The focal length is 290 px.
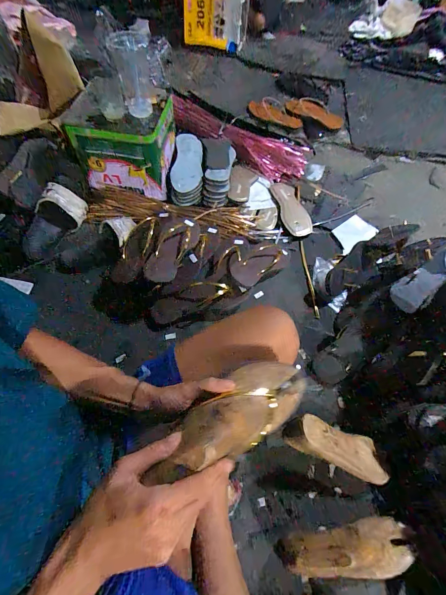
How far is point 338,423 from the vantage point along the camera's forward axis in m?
0.60

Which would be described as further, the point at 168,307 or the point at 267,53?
the point at 267,53

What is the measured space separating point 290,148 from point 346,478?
1.00 m

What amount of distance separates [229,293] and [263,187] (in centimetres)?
47.0

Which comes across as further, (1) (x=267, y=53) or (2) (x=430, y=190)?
(2) (x=430, y=190)

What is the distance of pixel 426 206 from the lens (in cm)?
113.3

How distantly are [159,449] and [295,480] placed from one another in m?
0.37

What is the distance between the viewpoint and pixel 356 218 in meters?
0.93

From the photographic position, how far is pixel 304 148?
105.4 centimetres

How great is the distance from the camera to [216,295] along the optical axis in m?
0.67

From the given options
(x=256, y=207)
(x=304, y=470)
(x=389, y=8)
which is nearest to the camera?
(x=304, y=470)

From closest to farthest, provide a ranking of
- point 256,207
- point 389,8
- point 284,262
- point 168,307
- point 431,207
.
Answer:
1. point 168,307
2. point 284,262
3. point 256,207
4. point 431,207
5. point 389,8

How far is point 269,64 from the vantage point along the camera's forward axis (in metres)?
1.02

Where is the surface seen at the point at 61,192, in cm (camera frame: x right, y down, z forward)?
(-42.5, -27.6, 75.8)

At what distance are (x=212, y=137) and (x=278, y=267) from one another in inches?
22.26

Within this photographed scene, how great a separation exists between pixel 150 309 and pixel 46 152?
1.710ft

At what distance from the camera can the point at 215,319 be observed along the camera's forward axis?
696 millimetres

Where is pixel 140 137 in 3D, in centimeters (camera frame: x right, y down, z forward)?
(-20.8, -40.2, 72.3)

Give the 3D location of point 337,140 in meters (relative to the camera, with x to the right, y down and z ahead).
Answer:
(0.456, -0.622, 1.140)

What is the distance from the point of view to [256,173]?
97.5 centimetres

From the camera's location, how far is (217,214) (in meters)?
0.84

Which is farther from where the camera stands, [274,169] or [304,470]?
[274,169]

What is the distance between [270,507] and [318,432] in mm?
172
